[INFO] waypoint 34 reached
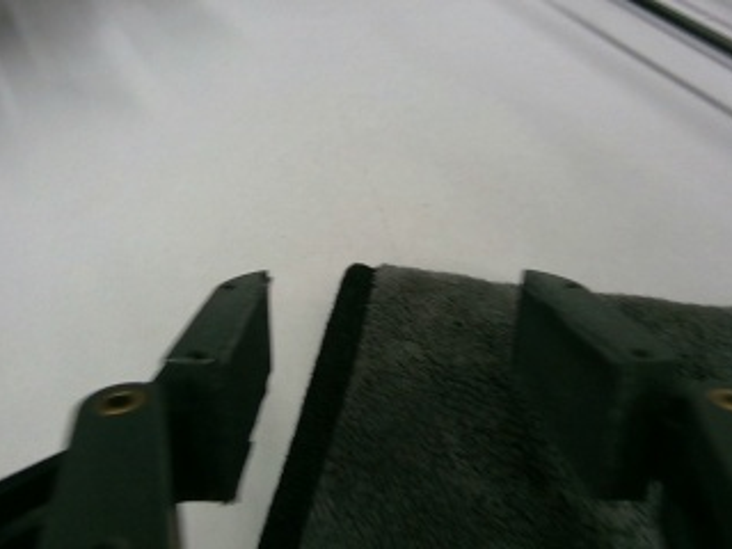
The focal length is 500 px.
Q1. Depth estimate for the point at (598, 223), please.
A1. 17 cm.

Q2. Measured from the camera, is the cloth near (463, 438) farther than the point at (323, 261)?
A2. Nope.

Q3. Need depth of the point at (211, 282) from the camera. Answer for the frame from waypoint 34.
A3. 17 cm.

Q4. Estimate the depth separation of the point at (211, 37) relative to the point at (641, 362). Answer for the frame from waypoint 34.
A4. 18 cm.

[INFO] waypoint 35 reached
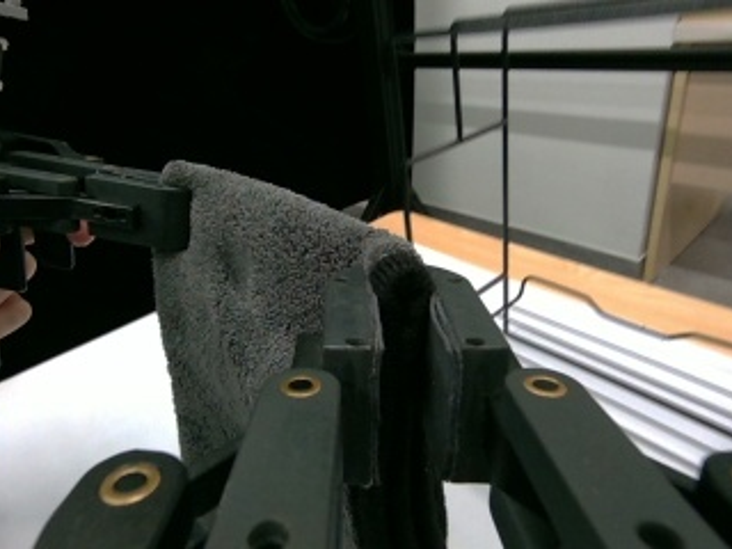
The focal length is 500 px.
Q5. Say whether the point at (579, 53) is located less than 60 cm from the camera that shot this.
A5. Nope.

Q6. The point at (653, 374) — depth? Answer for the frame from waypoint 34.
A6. 7 cm.

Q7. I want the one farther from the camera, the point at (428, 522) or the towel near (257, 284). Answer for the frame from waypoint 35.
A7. The towel near (257, 284).

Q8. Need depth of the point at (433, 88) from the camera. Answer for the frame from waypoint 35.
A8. 176 cm.

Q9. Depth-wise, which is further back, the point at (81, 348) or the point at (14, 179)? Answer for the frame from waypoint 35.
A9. The point at (81, 348).

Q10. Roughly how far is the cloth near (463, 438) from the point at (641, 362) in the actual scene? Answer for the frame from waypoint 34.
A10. 7 cm.

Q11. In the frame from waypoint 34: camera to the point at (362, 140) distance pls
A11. 20 cm.

